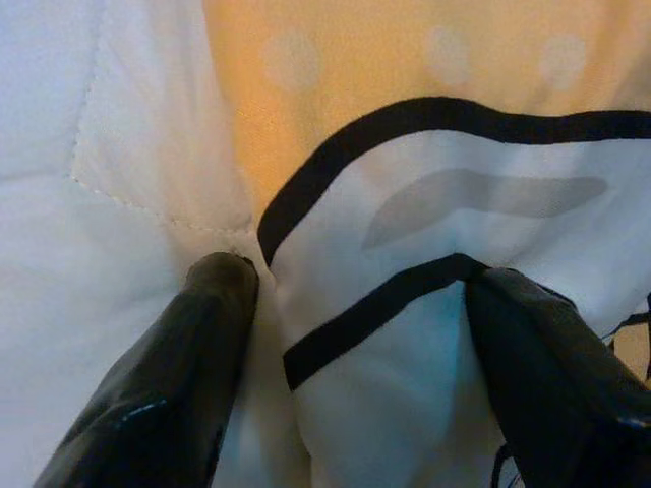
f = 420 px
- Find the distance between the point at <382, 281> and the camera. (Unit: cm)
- 8.4 centimetres or so.
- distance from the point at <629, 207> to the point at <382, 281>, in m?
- Approximately 0.068 metres.
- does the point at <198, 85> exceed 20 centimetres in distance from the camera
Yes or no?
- no
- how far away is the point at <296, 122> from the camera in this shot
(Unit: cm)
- Maybe 7.9 centimetres.
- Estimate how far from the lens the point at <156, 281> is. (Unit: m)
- The camera is 0.098 metres from the point at <156, 281>.
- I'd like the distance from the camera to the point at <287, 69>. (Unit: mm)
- Around 78 millimetres.
